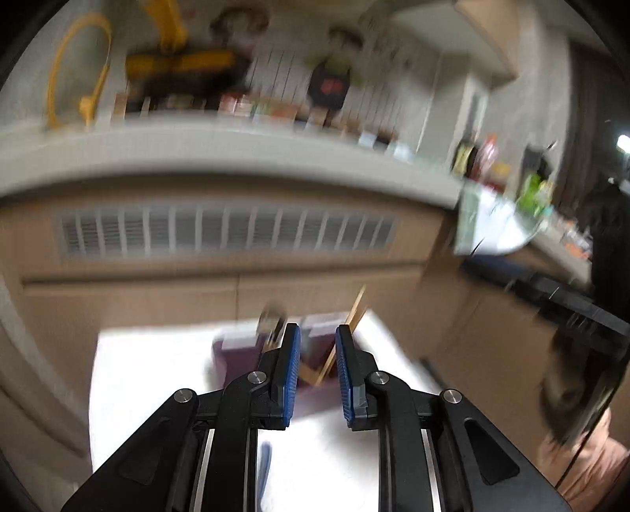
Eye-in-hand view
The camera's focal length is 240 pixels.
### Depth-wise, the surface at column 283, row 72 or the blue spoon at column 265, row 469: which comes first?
blue spoon at column 265, row 469

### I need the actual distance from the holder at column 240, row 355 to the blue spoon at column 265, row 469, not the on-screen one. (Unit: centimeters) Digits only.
15.5

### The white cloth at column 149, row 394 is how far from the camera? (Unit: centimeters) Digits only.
24.8

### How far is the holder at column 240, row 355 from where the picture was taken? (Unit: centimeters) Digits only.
26.3

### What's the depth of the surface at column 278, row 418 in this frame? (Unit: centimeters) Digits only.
6.6

